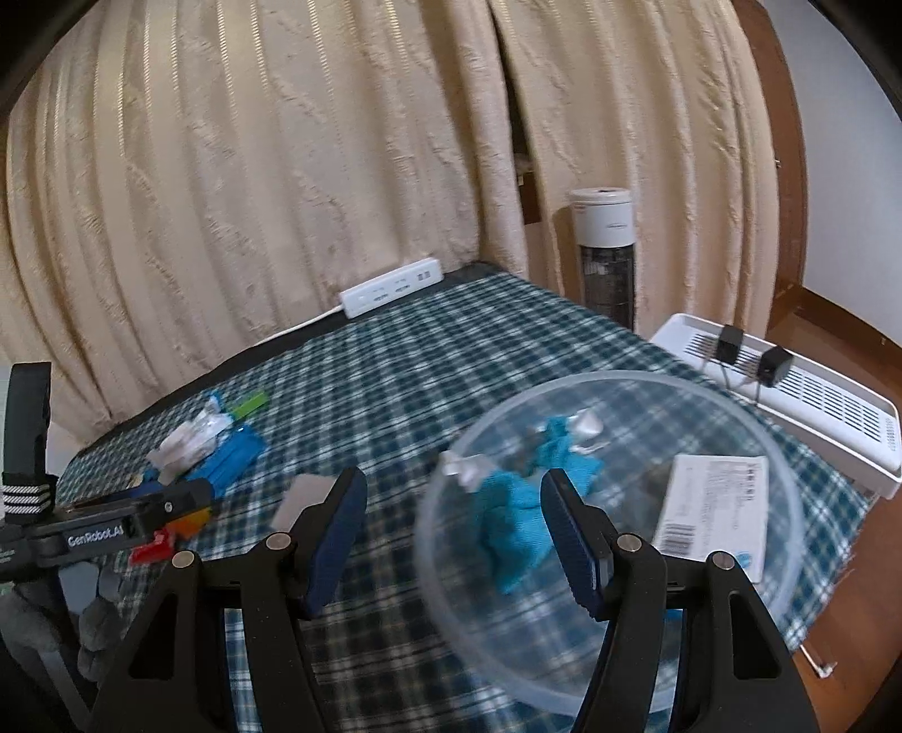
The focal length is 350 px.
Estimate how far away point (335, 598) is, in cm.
18.0
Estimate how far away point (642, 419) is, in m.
0.24
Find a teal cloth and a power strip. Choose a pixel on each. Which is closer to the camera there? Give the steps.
Teal cloth: pixel (514, 538), depth ≈ 14.9 cm
Power strip: pixel (361, 299), depth ≈ 57.2 cm
Compare the depths: 14.9 < 57.2
Closer: teal cloth
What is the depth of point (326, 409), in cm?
36.1
